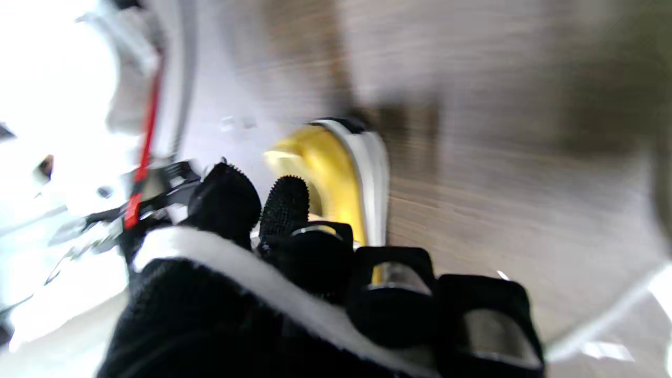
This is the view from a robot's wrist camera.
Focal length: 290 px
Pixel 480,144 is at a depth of 14 centimeters.
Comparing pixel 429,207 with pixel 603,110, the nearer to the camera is pixel 603,110.
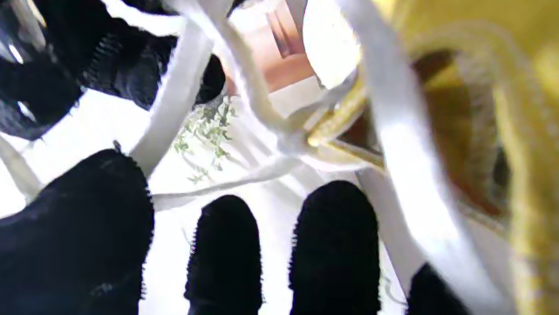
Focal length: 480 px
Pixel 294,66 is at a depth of 58 centimeters.
